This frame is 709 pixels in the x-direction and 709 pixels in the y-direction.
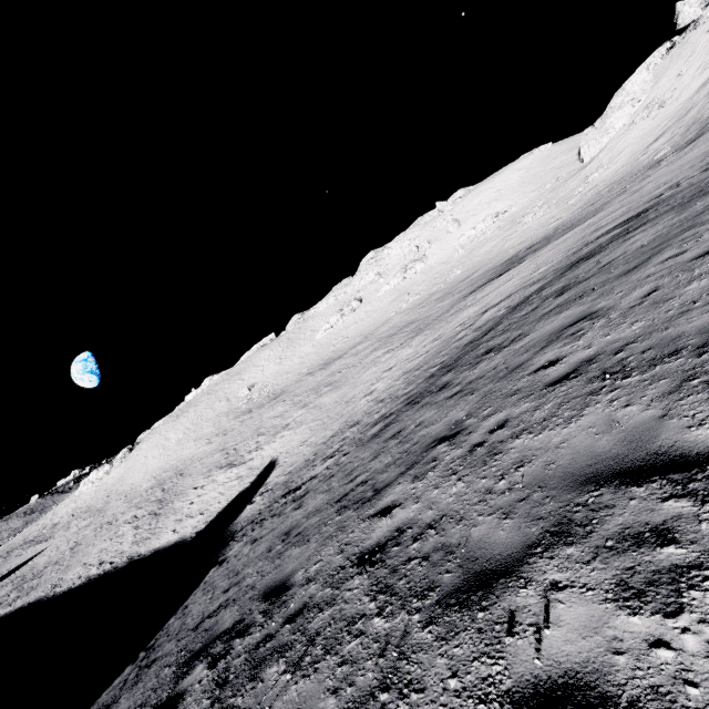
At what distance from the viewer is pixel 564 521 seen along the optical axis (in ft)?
10.2

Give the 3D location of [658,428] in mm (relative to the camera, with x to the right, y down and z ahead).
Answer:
(2898, 702, 3379)

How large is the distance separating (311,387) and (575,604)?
4566 cm

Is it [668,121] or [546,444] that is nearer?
[546,444]

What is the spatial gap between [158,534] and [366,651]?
120ft

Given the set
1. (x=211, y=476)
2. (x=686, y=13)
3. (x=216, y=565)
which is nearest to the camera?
(x=216, y=565)

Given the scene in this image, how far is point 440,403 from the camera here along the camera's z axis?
1018 cm

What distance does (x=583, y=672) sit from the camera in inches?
81.4

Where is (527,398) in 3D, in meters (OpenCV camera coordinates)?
(2.97, 0.75, 6.08)

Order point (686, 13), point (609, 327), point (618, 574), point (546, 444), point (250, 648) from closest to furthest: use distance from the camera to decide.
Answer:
point (618, 574) < point (546, 444) < point (250, 648) < point (609, 327) < point (686, 13)

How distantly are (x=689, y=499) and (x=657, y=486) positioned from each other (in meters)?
0.25

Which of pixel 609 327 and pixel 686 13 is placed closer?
pixel 609 327

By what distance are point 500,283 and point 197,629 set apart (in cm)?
2598

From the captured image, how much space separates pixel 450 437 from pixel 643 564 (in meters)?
4.58

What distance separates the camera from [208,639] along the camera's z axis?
6527 mm

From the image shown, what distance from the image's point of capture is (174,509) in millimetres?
36062

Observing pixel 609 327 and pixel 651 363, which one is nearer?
pixel 651 363

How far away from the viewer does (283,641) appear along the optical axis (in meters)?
4.51

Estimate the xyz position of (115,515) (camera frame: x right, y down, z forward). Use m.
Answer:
(-32.03, 21.63, 47.56)

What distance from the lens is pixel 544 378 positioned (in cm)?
646

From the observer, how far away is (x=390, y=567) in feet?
14.4

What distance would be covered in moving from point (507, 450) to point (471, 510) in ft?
3.71

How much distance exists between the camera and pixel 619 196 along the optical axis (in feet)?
98.4
